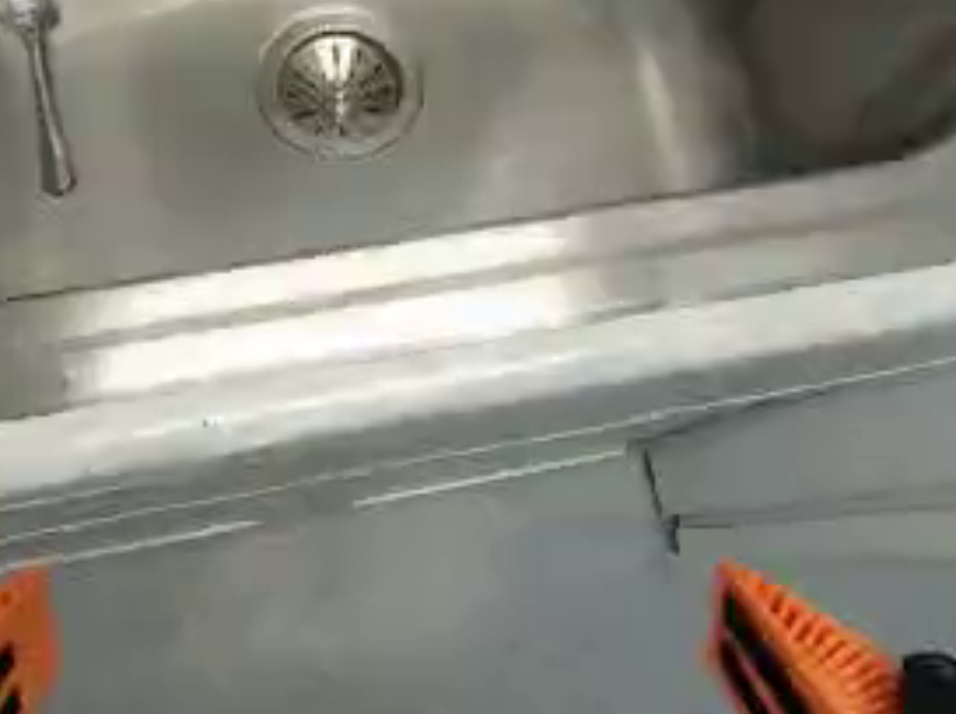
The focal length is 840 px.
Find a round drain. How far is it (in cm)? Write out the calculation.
Pixel: (337, 99)
Opposite edges: (282, 36), (385, 146)
Size in pixels = sqrt((385 - 282)**2 + (146 - 36)**2) = 151 px
True size ~ 10.4 cm
Distance from the camera = focal length * true size / size in pixels = 840 * 10.4 / 151 = 57.9 cm
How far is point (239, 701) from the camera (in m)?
1.07
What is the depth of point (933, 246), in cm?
33.3
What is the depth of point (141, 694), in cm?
106.2
